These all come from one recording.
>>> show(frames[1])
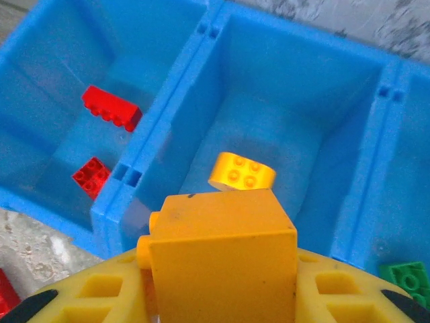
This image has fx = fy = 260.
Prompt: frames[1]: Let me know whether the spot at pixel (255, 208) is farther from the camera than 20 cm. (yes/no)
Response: no

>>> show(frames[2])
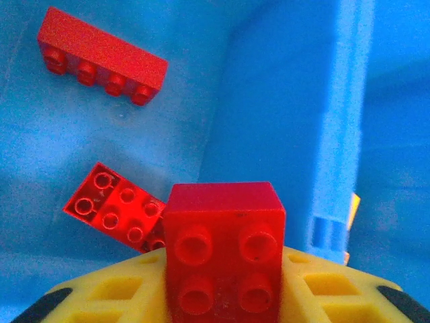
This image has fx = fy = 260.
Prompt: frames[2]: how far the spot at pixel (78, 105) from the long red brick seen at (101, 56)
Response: The 3D distance between the spot at pixel (78, 105) and the long red brick seen at (101, 56) comes to 3.8 cm.

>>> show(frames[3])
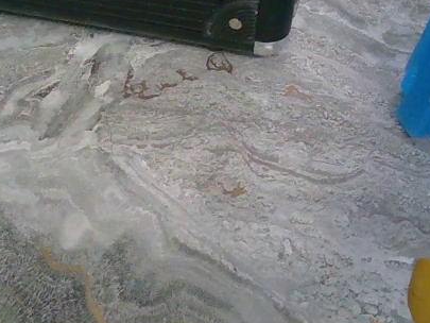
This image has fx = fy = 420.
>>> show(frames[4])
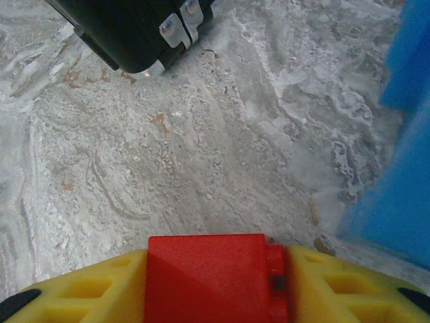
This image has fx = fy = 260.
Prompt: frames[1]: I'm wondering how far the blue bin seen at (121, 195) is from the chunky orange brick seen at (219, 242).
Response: The chunky orange brick seen at (219, 242) and the blue bin seen at (121, 195) sit about 12.8 cm from each other.

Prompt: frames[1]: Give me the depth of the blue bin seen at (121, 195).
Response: The scene depth at the blue bin seen at (121, 195) is 17.6 cm.

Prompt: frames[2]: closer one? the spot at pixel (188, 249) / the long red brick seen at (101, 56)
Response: Of the spot at pixel (188, 249) and the long red brick seen at (101, 56), the shallower in depth is the spot at pixel (188, 249).

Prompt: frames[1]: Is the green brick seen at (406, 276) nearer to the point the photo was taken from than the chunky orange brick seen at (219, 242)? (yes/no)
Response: no

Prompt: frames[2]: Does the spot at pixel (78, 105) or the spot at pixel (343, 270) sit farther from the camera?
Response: Of the spot at pixel (78, 105) and the spot at pixel (343, 270), the more remote from the camera is the spot at pixel (78, 105).

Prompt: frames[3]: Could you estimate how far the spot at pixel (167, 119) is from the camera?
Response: The spot at pixel (167, 119) is at a depth of 19.5 cm.

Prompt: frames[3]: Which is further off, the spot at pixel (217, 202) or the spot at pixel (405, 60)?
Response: Checking the spot at pixel (217, 202) against the spot at pixel (405, 60), the farther from the camera turns out to be the spot at pixel (405, 60).

